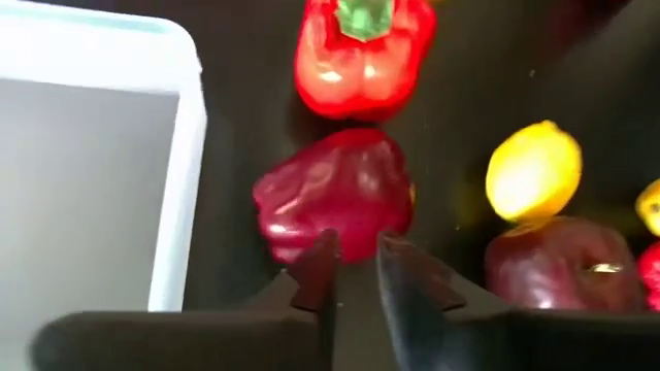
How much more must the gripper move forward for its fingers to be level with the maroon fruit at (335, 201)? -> 0.055 m
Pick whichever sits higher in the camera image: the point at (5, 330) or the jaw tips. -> the jaw tips
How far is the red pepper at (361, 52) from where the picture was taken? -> 0.175 m
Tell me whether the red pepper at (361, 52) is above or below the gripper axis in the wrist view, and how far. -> up by 0.063 m
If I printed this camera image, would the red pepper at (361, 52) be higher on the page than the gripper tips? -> yes
